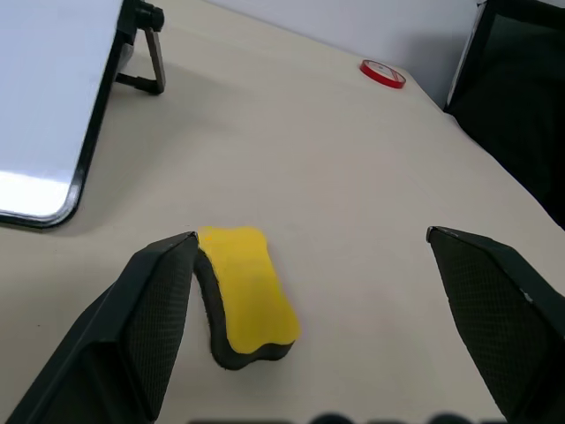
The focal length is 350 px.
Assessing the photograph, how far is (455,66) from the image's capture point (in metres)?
0.702

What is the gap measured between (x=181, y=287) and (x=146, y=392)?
0.028m

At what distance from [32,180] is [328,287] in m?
0.159

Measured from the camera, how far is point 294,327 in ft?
0.512

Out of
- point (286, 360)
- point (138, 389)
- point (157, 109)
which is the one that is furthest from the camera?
point (157, 109)

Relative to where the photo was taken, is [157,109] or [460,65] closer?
[157,109]

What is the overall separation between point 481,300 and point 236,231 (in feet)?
0.425

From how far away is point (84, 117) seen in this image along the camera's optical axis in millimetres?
173

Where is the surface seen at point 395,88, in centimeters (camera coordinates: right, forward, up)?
(19.4, 58.0, 20.5)

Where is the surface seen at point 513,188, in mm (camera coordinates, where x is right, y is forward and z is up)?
(298, 439, 29)

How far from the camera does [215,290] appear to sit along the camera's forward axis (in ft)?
0.521

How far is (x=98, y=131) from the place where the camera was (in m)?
0.177

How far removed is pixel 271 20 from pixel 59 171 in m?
0.508

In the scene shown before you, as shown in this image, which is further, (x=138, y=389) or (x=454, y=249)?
(x=454, y=249)

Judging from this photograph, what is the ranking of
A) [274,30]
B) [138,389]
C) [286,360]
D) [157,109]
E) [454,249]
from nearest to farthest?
[138,389] → [454,249] → [286,360] → [157,109] → [274,30]

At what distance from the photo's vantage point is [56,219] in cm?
16.1

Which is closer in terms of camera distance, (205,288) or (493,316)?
(493,316)

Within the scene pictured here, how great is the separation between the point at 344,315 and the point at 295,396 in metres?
0.052

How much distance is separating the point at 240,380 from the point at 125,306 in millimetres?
102

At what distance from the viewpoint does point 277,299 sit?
0.163 m

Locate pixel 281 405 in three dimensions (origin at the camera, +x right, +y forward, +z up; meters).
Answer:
(0.001, 0.146, -0.082)

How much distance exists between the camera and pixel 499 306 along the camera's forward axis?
0.234 feet

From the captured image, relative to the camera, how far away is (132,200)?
19.5 centimetres
